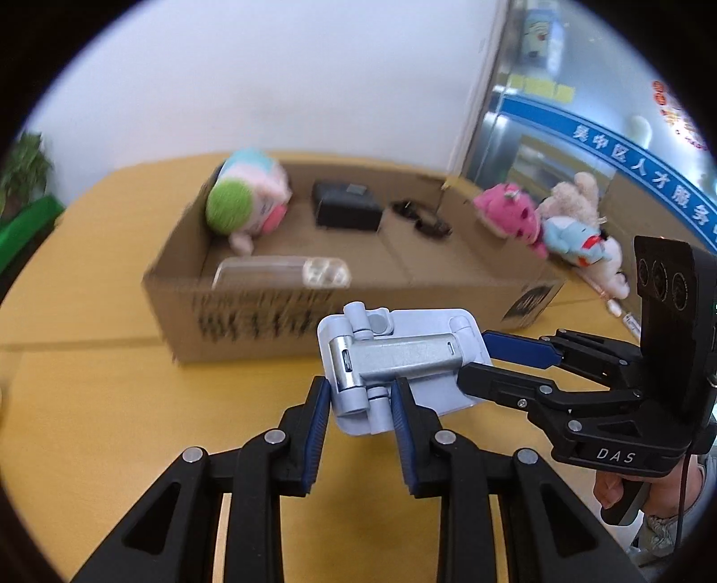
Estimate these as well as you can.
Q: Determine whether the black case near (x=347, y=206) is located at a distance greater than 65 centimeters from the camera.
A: No
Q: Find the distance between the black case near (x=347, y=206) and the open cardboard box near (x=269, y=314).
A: 25 centimeters
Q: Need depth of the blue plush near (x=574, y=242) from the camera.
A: 46 centimeters
